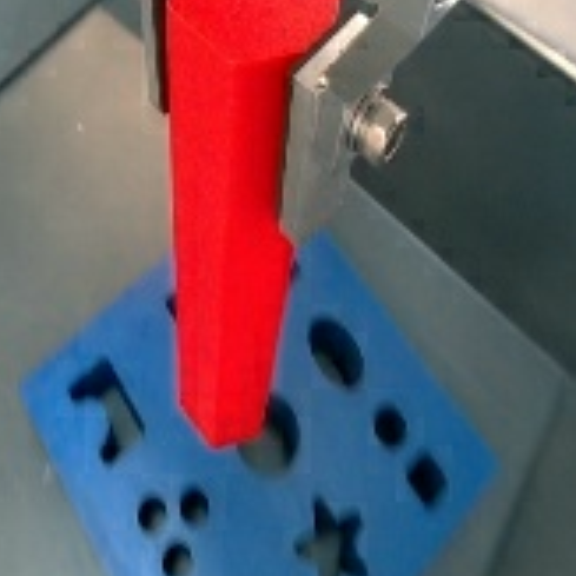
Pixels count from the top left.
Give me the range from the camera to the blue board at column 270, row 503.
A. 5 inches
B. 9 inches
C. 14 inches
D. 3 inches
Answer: C.
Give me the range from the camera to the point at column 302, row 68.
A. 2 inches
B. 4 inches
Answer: B.
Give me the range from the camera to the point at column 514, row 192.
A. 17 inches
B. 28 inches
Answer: A.
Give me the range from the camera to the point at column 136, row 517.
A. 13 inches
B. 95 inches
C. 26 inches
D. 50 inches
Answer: A.
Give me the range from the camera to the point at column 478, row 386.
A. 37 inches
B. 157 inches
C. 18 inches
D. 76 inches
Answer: C.
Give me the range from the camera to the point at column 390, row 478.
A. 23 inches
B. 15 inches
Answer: B.
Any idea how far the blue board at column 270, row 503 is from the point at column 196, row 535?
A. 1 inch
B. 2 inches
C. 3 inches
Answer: B.
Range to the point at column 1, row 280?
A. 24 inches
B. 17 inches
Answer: B.
